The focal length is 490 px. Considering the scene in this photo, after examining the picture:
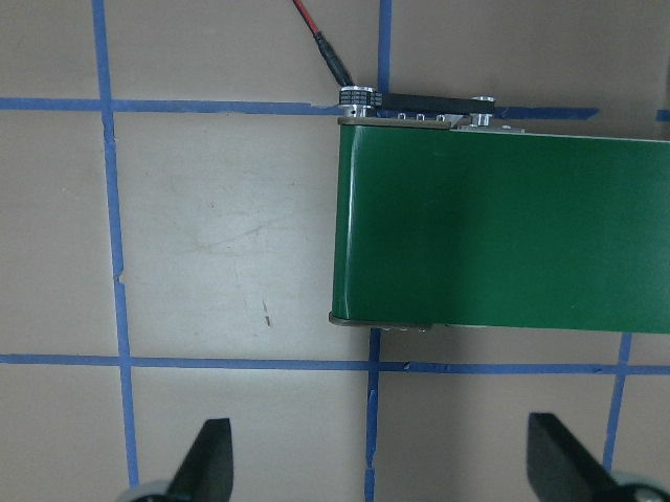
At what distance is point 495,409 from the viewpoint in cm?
48.0

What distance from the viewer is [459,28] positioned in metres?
0.407

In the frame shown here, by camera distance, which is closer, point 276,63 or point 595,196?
point 595,196

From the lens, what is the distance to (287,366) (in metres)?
0.471

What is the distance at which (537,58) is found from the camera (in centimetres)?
41.2

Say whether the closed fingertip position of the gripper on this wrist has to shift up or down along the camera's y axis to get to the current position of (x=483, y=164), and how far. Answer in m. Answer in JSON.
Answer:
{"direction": "up", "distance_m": 0.123}

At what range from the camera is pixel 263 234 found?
0.444 metres

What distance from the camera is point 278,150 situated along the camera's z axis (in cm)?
42.8

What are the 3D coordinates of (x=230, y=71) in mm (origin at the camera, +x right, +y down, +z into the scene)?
(-91, -154, 413)

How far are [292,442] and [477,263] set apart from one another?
0.265 m

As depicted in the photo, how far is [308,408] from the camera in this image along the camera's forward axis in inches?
18.94

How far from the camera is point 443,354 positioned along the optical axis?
1.536 feet

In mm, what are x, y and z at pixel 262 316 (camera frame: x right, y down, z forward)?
(-72, 60, 461)

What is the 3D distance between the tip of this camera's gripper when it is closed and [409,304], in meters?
0.225

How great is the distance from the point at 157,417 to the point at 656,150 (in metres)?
0.498

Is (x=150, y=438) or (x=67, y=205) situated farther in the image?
(x=150, y=438)

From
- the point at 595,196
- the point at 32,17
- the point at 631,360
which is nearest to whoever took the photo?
the point at 595,196

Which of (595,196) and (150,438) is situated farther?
(150,438)

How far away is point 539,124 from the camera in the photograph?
0.423 meters

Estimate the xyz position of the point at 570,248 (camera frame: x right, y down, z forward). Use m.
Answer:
(0.180, -0.004, 0.376)

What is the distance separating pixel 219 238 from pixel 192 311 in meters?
0.076

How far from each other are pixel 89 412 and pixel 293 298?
9.34 inches

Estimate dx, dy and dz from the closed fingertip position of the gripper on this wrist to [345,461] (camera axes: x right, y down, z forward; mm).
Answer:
(-4, 155, 333)

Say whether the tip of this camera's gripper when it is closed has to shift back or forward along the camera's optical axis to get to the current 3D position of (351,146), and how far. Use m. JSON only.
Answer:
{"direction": "forward", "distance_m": 0.197}

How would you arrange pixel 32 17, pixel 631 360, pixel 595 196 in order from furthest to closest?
pixel 631 360, pixel 32 17, pixel 595 196

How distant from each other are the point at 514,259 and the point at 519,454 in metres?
0.235

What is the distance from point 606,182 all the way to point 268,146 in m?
0.274
